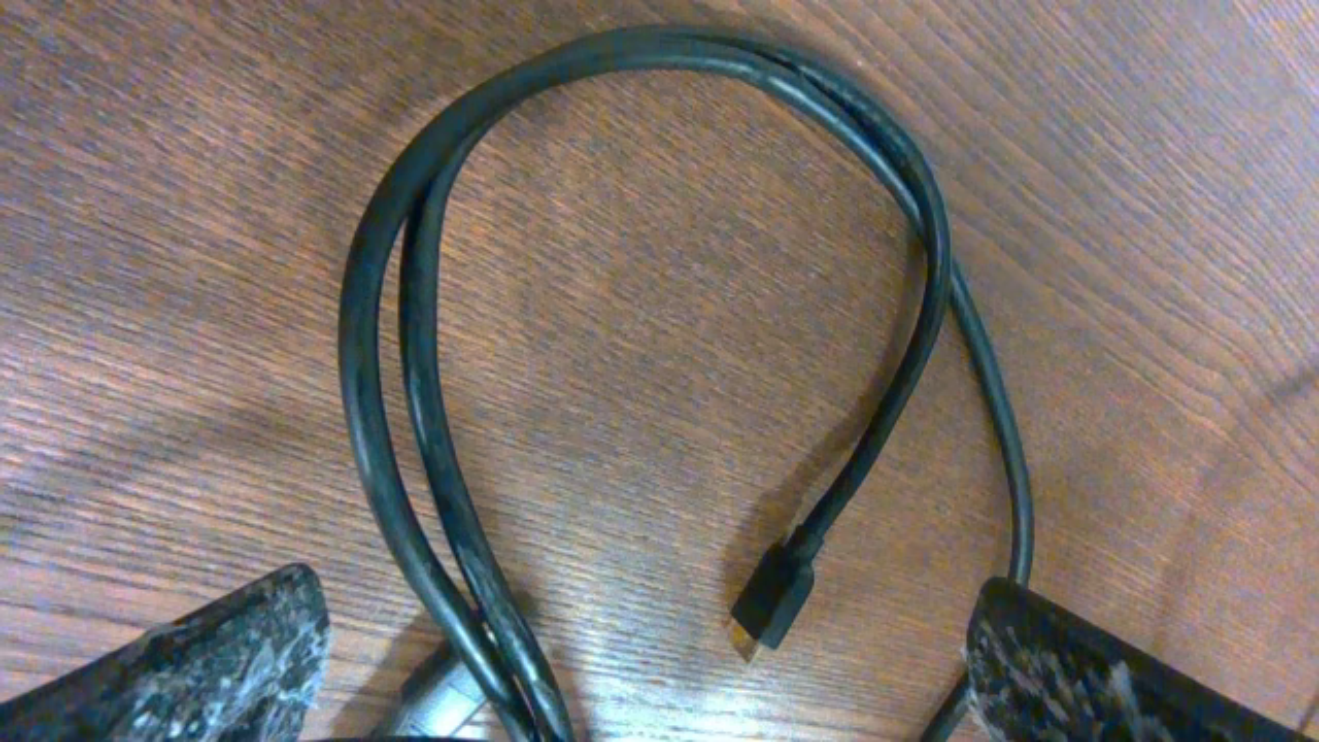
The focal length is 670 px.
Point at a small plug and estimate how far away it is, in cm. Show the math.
Location: (780, 584)
Endpoints: (746, 584), (797, 615)
Size in pixels = √((797 - 746)² + (615 - 584)²) = 60 px
Real size ≈ 1.4 cm
Distance = focal length · real size / size in pixels = 670 · 1.4 / 60 = 15.6 cm
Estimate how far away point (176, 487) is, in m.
0.122
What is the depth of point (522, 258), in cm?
13.7
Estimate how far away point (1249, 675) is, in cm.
26.8
